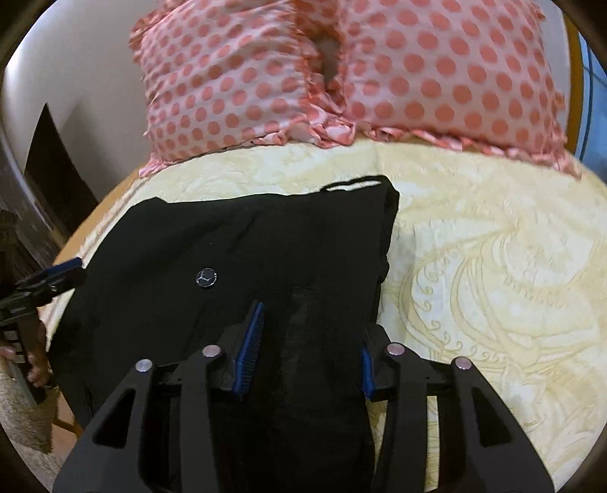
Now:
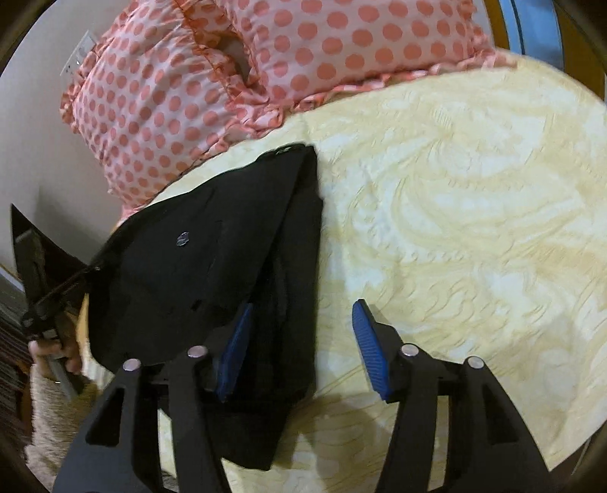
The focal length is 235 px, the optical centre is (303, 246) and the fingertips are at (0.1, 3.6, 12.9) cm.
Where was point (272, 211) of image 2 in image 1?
[336, 243]
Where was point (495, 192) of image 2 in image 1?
[540, 305]
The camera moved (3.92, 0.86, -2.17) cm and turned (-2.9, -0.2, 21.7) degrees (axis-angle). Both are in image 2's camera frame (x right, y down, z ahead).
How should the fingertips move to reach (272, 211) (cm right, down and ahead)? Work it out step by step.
Match in image 1: (336, 243)
Lens distortion: small
With the camera's turn undone = (336, 243) rotated by (2.9, 0.2, -21.7) degrees = (331, 219)
Disparity in x = 331 - 272 = 59 px
Pixels from centre = 331 - 303 = 28 px
Depth = (focal length × move right - pixels from centre × move ahead) / disparity = (235 × 3.92 - 28 × (-2.17)) / 59 = (921.2 - (-60.76)) / 59 = 981.96 / 59 = 16.6 cm
Right of the camera = (x - centre x) × depth / focal length = (272 - 303) × 16.6 / 235 = -2.2 cm
Down from the camera = (y - centre y) × depth / focal length = (211 - 246) × 16.6 / 235 = -2.5 cm
From the fingertips = (right, down, depth) - fingertips = (-2.2, -2.5, 16.6) - (0.1, 3.6, 12.9) = (-2.3, -6.1, 3.7) cm
Between the fingers? no
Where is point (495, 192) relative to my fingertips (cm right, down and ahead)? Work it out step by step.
Match in image 1: (540, 305)
Lens distortion: too large to triangulate
Depth ≈ 11.9 cm
Right of the camera ≈ 13.4 cm
Down from the camera ≈ -3.7 cm
From the fingertips = (right, down, depth) - fingertips = (13.4, -3.7, 11.9) - (0.1, 3.6, 12.9) = (13.3, -7.3, -1.0) cm
Between the fingers? no
